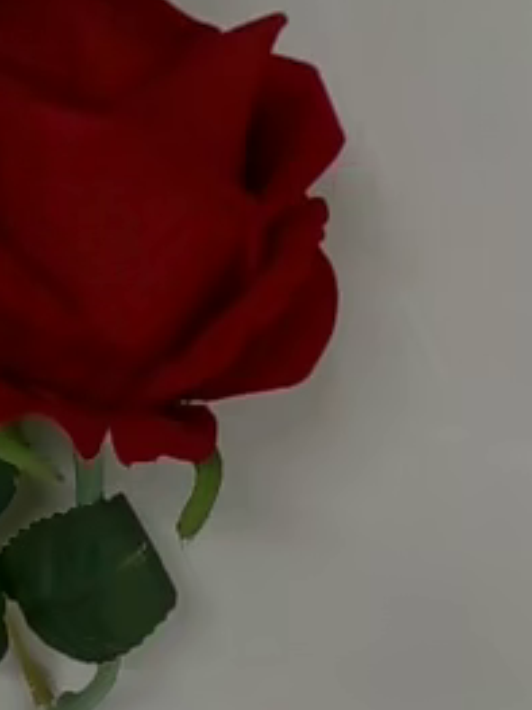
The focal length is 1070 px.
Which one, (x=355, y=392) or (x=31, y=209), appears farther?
(x=355, y=392)

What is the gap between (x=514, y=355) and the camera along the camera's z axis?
0.702 feet

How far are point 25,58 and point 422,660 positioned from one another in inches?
5.87

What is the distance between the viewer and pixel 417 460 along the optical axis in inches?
8.61

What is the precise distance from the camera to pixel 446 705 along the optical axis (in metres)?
0.232

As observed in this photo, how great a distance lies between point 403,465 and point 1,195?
0.107 meters

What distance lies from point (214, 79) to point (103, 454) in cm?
9.2

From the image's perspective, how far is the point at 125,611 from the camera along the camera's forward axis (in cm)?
20.4

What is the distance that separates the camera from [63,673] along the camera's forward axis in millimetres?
228

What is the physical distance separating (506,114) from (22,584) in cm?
12.7

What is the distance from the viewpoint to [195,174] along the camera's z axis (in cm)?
14.5

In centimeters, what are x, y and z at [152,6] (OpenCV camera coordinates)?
(-1.9, -5.7, 18.9)

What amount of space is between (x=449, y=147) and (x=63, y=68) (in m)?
0.085

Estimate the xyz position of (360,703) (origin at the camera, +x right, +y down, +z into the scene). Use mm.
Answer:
(22, 78, 231)

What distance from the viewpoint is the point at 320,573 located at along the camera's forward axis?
224 mm

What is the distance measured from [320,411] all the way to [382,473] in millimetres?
19

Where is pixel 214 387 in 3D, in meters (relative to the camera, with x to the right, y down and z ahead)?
(-0.008, 0.005, 0.168)

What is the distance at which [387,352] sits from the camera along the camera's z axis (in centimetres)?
21.3

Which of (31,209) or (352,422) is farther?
(352,422)

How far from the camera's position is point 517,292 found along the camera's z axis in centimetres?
21.1
